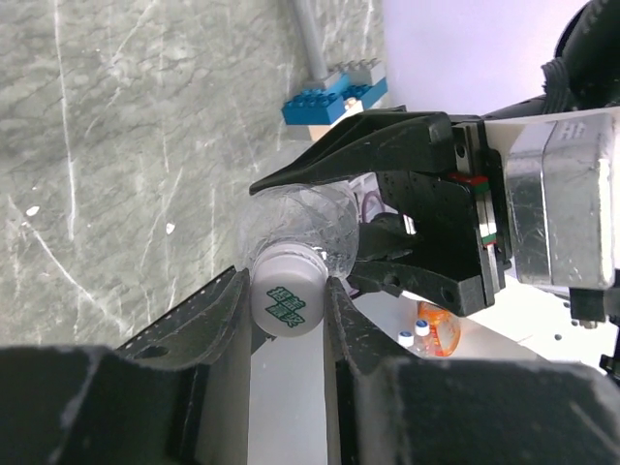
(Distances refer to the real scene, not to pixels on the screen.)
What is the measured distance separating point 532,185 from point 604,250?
24 millimetres

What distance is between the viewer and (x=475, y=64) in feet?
1.809

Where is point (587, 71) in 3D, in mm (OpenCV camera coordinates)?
(121, -71, 162)

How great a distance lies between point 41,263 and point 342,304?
0.255m

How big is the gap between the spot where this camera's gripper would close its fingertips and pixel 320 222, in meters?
0.036

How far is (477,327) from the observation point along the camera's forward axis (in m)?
0.891

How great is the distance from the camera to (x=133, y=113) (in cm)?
29.9

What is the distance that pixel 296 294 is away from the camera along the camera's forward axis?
0.137 meters

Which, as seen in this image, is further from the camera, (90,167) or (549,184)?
(90,167)

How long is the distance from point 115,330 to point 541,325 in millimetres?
388

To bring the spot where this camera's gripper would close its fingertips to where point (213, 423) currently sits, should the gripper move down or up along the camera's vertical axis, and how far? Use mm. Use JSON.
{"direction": "down", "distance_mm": 24}

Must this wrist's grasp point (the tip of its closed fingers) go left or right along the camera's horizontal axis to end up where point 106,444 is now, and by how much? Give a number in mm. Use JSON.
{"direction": "left", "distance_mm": 19}

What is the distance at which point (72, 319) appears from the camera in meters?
0.290

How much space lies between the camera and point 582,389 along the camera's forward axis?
31 millimetres

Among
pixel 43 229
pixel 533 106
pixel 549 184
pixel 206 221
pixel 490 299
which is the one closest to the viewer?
pixel 549 184

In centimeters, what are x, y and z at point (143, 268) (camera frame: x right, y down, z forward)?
(-14.4, 3.0, 32.9)

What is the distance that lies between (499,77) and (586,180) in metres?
0.538

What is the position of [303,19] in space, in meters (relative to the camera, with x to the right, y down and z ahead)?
(-0.005, -0.230, 0.402)

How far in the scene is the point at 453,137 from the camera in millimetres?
154

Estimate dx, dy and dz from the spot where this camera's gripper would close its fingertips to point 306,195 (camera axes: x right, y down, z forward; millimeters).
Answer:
(5, -37, 34)

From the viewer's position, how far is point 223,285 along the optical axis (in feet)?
1.320

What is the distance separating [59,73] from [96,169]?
6.8cm

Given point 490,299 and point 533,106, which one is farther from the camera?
point 533,106

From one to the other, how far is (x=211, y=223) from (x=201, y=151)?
2.78 inches

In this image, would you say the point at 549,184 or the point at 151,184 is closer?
the point at 549,184

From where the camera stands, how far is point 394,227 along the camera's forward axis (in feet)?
0.752

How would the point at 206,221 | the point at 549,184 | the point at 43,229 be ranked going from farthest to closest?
the point at 206,221 > the point at 43,229 > the point at 549,184
